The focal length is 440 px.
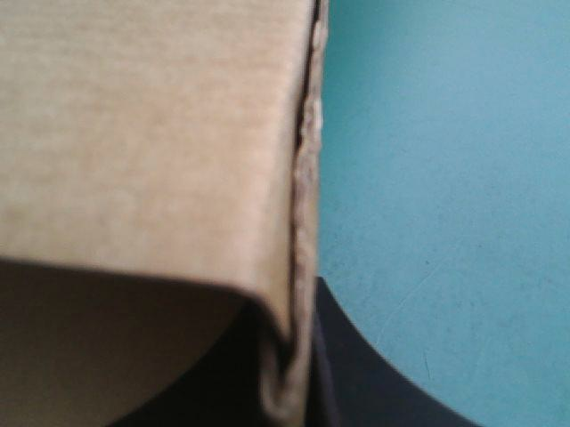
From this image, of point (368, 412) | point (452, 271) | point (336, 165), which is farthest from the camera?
point (336, 165)

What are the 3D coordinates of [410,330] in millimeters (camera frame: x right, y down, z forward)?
(67, 73, 235)

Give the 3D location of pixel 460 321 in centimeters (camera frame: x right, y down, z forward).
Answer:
(9.4, 6.9, 23.8)

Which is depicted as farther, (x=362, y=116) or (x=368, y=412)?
(x=362, y=116)

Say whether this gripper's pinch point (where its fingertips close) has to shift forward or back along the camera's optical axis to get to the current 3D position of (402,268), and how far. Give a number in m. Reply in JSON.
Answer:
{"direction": "forward", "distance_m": 0.133}

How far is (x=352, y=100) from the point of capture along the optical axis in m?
0.330

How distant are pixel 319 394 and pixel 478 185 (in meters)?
0.253

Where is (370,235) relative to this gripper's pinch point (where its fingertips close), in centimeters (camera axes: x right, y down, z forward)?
(5.1, -0.6, 14.4)

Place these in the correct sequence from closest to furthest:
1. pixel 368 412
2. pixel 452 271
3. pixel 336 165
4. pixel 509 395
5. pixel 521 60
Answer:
pixel 368 412, pixel 509 395, pixel 452 271, pixel 336 165, pixel 521 60

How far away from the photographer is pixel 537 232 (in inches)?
10.55

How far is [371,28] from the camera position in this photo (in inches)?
14.87

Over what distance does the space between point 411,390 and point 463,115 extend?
11.35 inches

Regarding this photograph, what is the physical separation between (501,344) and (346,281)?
85mm

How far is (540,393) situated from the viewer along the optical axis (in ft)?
0.716

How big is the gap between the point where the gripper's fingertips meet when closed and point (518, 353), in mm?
168

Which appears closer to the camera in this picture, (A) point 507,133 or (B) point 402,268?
(B) point 402,268

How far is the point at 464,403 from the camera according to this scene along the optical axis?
21.5cm

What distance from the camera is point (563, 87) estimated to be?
1.108ft

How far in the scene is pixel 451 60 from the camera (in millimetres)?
355

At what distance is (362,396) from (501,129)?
0.295m

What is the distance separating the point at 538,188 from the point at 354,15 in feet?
0.687

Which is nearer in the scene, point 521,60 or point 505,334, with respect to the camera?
point 505,334

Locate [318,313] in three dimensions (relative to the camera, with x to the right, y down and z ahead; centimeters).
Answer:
(0.8, 2.7, 9.7)

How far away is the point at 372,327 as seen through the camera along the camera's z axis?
23.6 cm

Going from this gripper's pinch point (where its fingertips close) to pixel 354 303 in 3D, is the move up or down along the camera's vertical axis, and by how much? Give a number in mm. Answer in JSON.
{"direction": "down", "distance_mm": 29}

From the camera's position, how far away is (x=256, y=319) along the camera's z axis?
9.4cm

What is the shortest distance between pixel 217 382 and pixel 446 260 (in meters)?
0.214
